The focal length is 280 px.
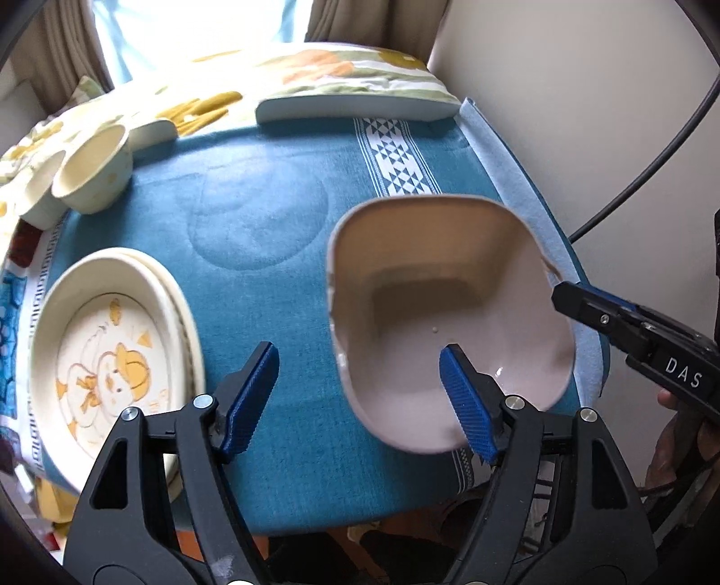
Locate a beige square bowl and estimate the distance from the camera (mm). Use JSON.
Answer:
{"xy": [450, 306], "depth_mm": 201}

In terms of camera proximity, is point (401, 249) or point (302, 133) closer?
point (401, 249)

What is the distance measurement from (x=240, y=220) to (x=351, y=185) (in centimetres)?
10.6

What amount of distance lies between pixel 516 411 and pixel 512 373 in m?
0.121

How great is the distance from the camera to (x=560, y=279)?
0.158m

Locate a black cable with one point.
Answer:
(659, 162)

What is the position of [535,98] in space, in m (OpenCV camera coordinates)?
(0.492, -0.497, 0.541)

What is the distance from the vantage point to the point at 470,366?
9.2 cm

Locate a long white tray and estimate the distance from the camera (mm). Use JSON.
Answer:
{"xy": [351, 108], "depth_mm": 288}

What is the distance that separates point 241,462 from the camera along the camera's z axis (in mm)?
136

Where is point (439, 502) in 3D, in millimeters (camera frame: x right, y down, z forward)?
(55, 157, 138)

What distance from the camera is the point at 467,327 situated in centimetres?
19.4

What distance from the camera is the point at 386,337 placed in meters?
0.185

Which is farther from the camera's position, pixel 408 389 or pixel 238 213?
pixel 238 213

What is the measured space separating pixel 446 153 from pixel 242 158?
0.758ft

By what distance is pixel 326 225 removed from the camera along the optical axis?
0.744ft

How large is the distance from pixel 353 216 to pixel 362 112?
0.706ft

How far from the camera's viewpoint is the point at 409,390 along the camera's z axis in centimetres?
16.9

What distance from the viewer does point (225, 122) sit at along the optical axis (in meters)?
0.515
